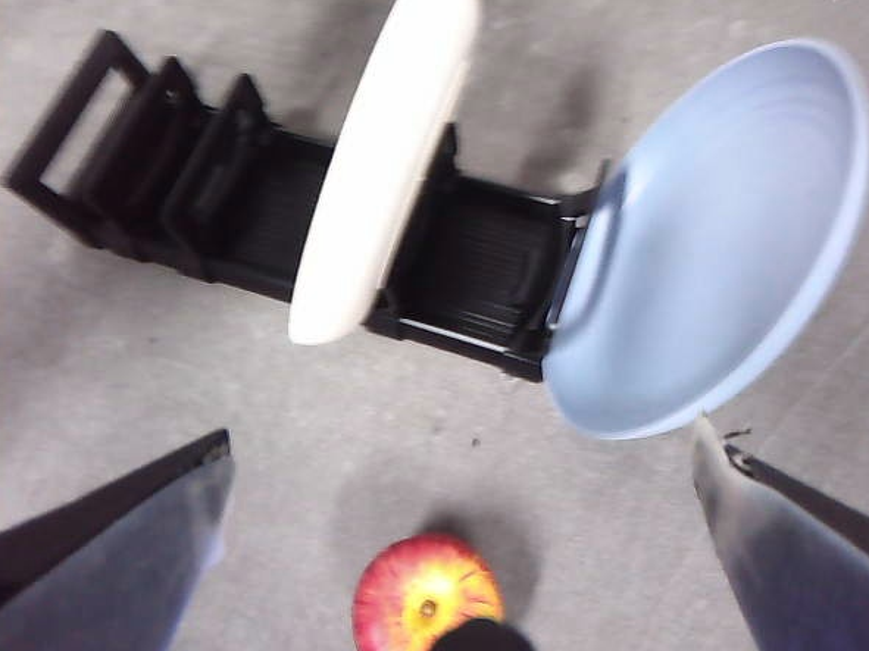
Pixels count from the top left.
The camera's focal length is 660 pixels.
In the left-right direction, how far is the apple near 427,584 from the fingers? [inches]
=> 0.8 inches to the left
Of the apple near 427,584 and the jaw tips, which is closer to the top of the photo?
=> the jaw tips
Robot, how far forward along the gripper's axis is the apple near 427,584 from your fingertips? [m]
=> 0.124 metres
